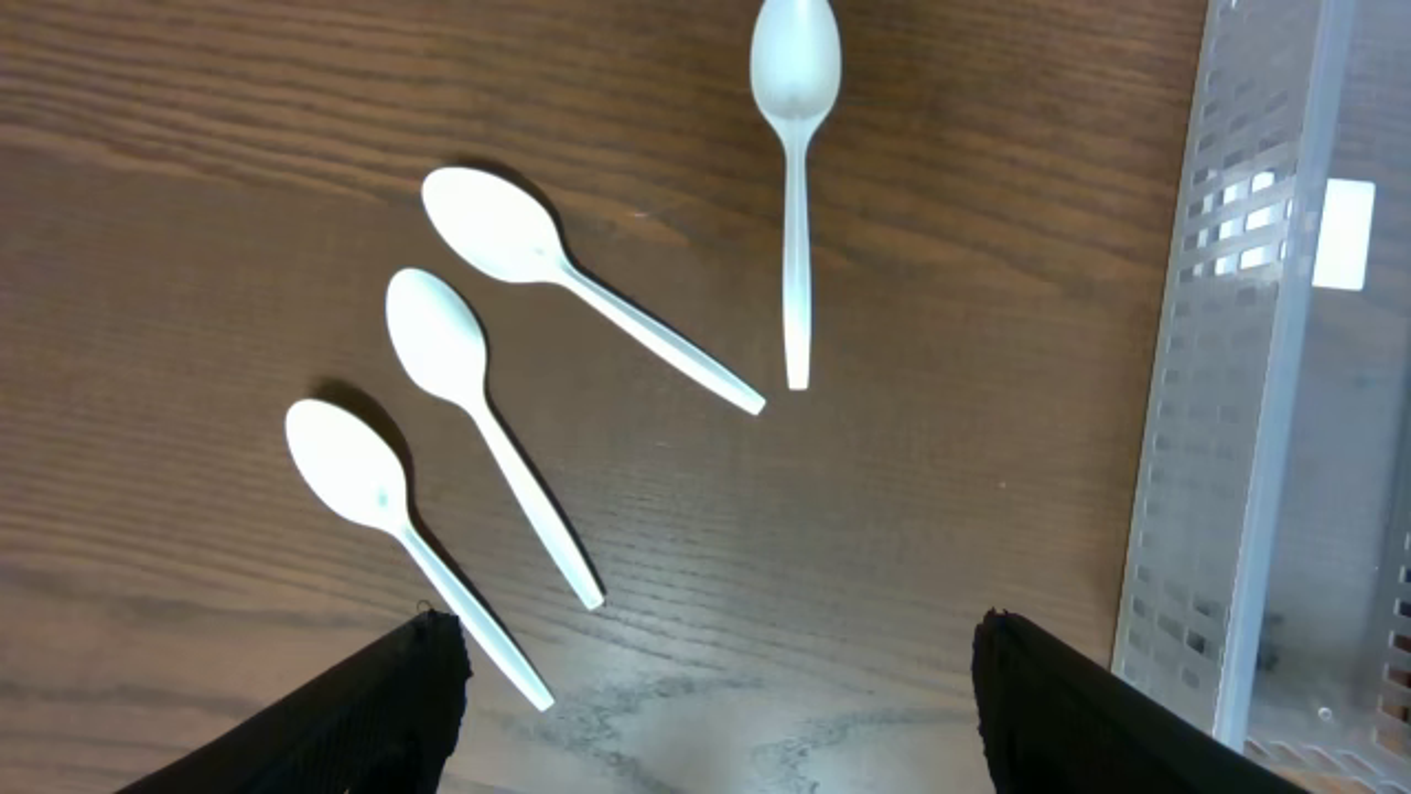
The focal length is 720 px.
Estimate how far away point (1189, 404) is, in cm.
27.2
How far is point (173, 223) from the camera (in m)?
0.317
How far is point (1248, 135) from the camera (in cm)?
25.1
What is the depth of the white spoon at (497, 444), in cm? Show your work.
Actual span ≈ 16.8 cm
Edges: (399, 272), (590, 607)
Span in pixels = √((590 − 399)² + (607 − 272)²) = 386 px
Depth = focal length × actual span ÷ span in pixels = 720 × 16.8 ÷ 386 = 31.3 cm
